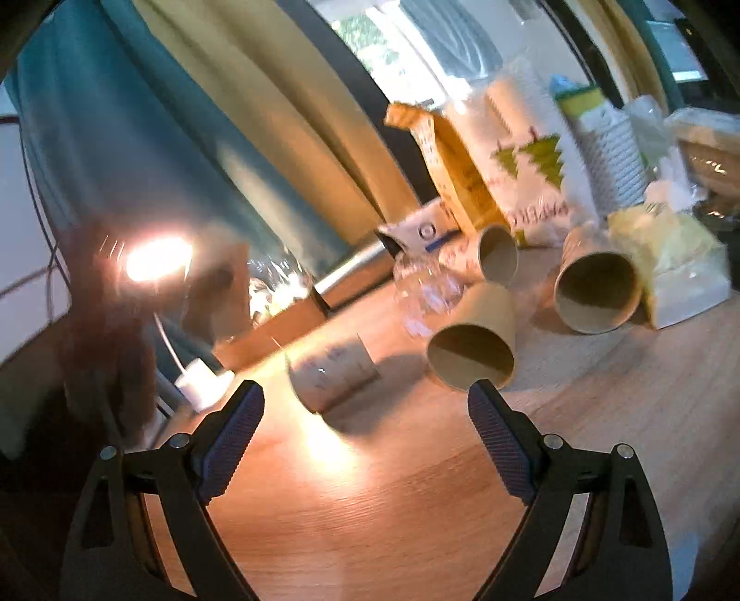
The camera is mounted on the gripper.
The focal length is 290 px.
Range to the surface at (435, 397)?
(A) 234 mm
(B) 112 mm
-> (A) 234 mm
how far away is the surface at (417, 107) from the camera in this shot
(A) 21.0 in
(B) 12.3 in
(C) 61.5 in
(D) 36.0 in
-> (B) 12.3 in
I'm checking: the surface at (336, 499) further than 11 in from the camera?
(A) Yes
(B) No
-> (B) No
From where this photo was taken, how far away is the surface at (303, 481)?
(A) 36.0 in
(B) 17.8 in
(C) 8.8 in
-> (C) 8.8 in
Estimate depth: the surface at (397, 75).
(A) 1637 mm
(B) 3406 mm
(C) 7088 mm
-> (A) 1637 mm
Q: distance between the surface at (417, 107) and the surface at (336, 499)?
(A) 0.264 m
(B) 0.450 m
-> (B) 0.450 m
